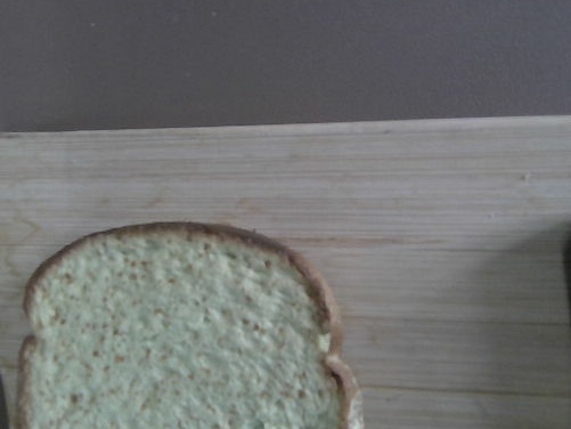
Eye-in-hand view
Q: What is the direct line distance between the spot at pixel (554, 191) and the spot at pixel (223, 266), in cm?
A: Around 11.2 cm.
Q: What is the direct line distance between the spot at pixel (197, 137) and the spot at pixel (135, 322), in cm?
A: Around 7.0 cm.
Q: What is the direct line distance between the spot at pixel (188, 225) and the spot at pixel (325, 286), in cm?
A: Around 5.0 cm.
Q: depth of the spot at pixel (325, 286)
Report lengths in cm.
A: Around 17.1 cm.
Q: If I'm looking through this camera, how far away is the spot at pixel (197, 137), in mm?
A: Around 196 mm.
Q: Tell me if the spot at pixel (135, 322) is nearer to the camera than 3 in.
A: No.
